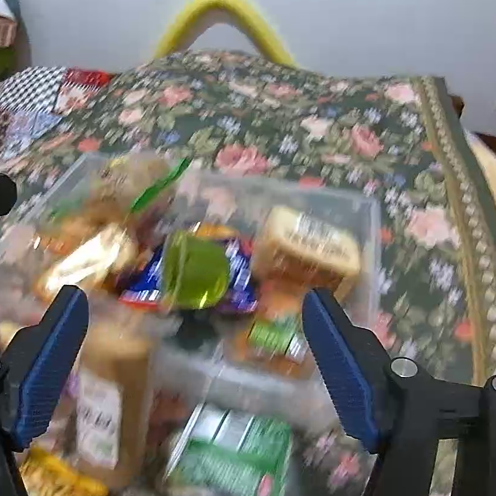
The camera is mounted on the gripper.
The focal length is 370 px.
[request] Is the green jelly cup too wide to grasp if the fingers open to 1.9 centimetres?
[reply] yes
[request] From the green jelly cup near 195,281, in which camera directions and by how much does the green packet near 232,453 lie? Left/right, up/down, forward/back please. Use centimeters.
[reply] right by 2.0 centimetres, down by 9.0 centimetres, back by 5.0 centimetres
